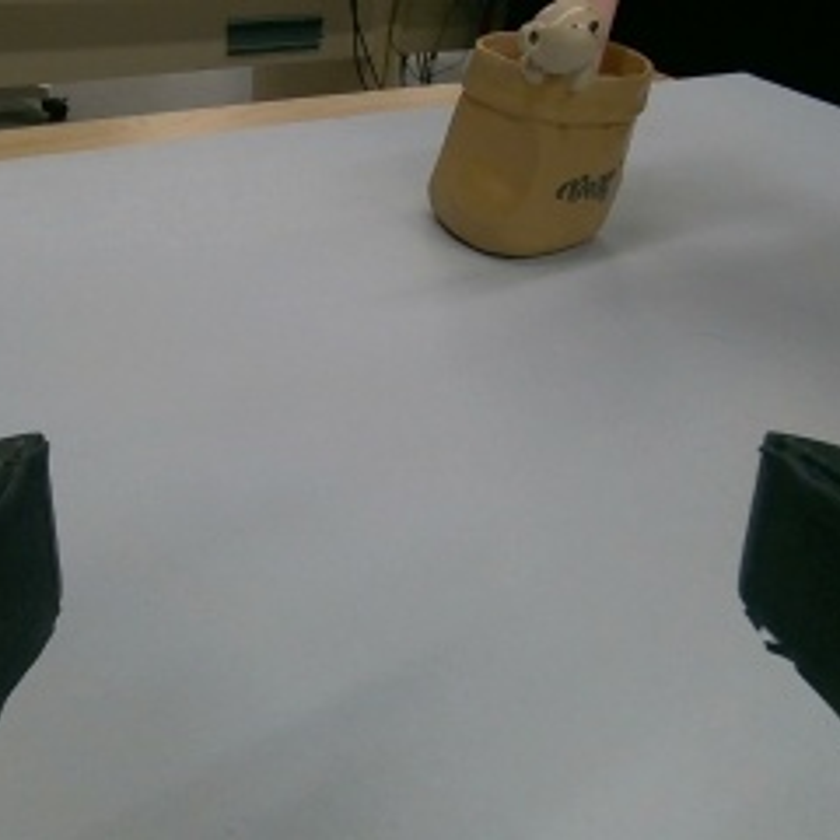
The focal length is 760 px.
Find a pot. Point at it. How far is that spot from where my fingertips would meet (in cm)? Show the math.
Where the fingertips would meet: pixel (384, 463), depth ≈ 11.2 cm
Pot: pixel (540, 148), depth ≈ 30.2 cm
Ahead = object depth - fingertip depth = 30.2 - 11.2 = 19.0 cm
Right of the fingertips ≈ 8.1 cm
Down from the fingertips ≈ -11.4 cm
Total distance = sqrt(ahead^2 + right^2 + down^2) = sqrt(19.0^2 + 8.1^2 + (-11.4)^2) = 23.6 cm
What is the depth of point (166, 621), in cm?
17.8
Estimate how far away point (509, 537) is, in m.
0.21
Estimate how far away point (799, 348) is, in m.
0.30
